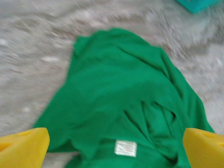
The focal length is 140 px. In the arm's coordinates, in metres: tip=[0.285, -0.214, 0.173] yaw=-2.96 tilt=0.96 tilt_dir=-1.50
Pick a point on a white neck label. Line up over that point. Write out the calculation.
White neck label: pixel (125, 147)
Spot straight below the gripper: (102, 149)
Offset right in the picture ≈ 0.036 m
Offset up in the picture ≈ 0.003 m
Picture right, in the arm's axes = (cos(yaw), sin(yaw)) = (cos(-2.96), sin(-2.96)) = (-0.984, -0.181)
Picture up, in the arm's axes = (-sin(yaw), cos(yaw)) = (0.181, -0.984)
Move = offset right × picture right + offset up × picture up = 0.036 × (-0.984, -0.181) + 0.003 × (0.181, -0.984) = (-0.035, -0.009) m
New position = tip + move = (0.285, -0.214) + (-0.035, -0.009) = (0.250, -0.223) m
Length of the move = √((-0.035)² + (-0.009)²) = 0.036 m
Already lined up (within 0.02 m)? 0.036 ≥ 0.02, so no
